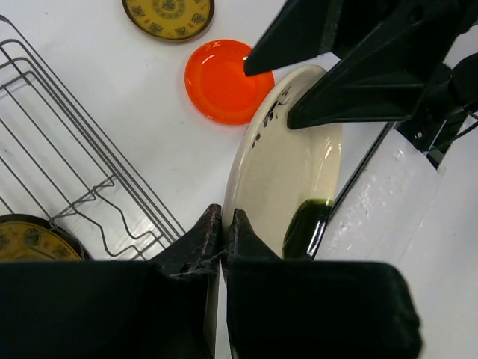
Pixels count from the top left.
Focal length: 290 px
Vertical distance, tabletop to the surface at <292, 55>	26 cm.
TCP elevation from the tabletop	31 cm.
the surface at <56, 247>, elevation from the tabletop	3 cm.
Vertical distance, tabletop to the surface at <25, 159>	0 cm.
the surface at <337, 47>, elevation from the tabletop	27 cm.
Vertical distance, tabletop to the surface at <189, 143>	0 cm.
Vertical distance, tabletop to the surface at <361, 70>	33 cm.
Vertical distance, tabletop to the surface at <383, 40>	34 cm.
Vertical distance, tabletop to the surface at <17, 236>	7 cm.
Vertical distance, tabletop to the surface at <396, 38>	34 cm.
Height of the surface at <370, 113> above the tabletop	30 cm.
